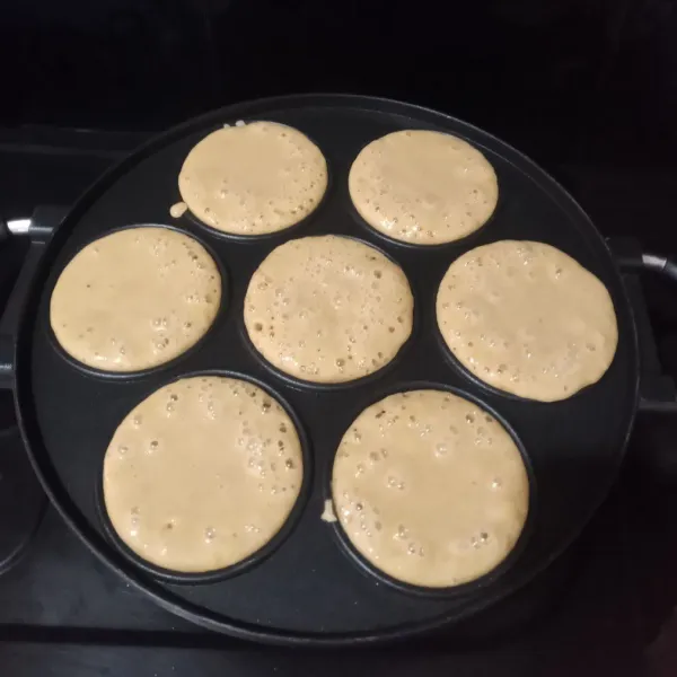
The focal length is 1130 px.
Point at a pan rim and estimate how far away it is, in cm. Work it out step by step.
Location: (144, 582)
Endpoints: (41, 483), (609, 253)
Apparent size = √((609 − 41)² + (483 − 253)²) = 613 px
Physical size ≈ 24.2 cm
Distance from the camera = focal length × physical size ÷ apparent size = 1130 × 24.2 ÷ 613 = 44.6 cm
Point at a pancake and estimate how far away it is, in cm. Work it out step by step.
Location: (429, 488)
Endpoints: (359, 415), (499, 562)
Apparent size = √((499 − 359)² + (562 − 415)²) = 203 px
Physical size ≈ 8.1 cm
Distance from the camera = focal length × physical size ÷ apparent size = 1130 × 8.1 ÷ 203 = 45.1 cm
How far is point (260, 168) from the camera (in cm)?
53.5
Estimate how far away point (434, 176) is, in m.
0.535
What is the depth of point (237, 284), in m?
0.501
